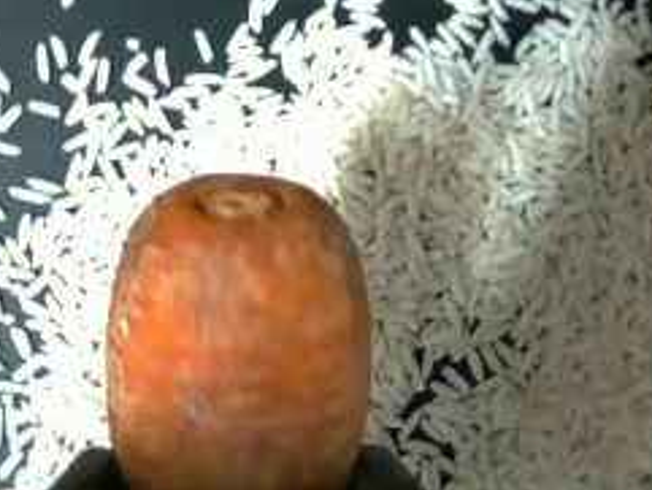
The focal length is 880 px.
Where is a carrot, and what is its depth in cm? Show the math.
Location: (236, 315)
Edge pixels: (112, 422), (361, 422)
Size in pixels = 361 − 112 = 249 px
Real size ≈ 2.4 cm
Depth = focal length × real size / size in pixels = 880 × 2.4 / 249 = 8.5 cm
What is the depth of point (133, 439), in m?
0.085
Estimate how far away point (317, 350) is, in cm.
8.3
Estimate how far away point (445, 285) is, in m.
0.161
